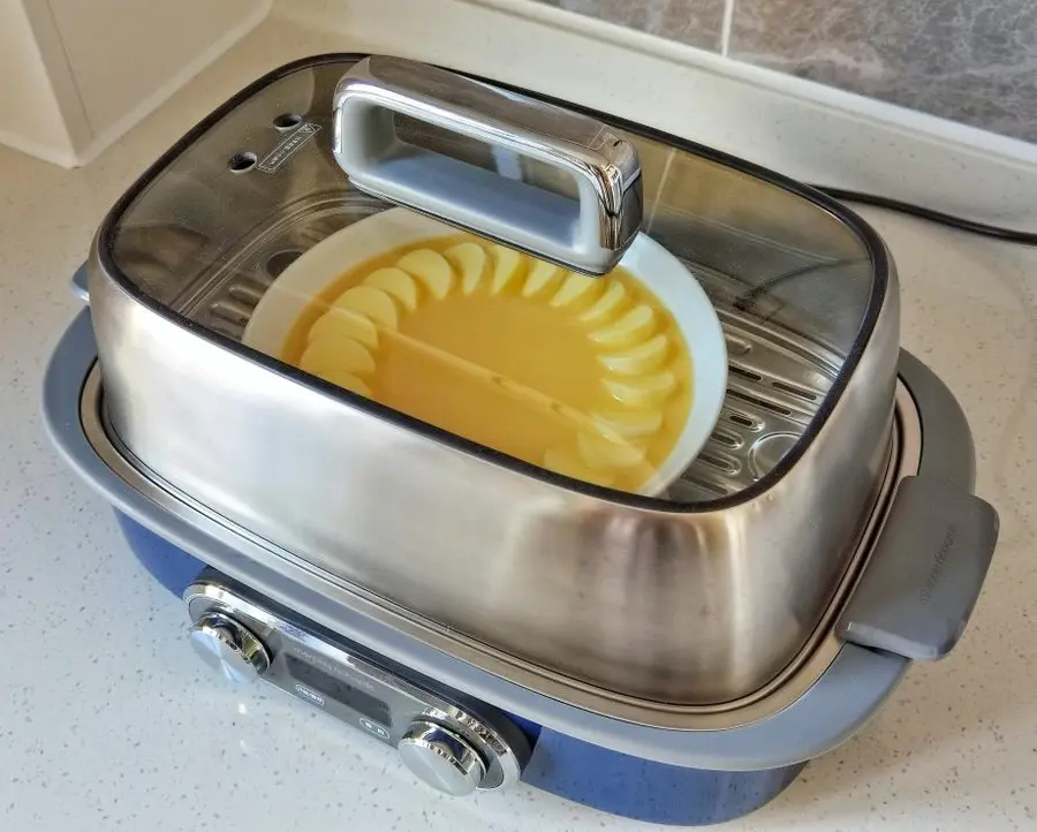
the stainless steel lid major axis length (cm): 34
approx. length of the tinted glass lid panel @ (512,309) (cm): 32
estimated 3D distance, the white ceramic dish @ (633,261) to the stainless steel lid @ (476,499) (cm): 16
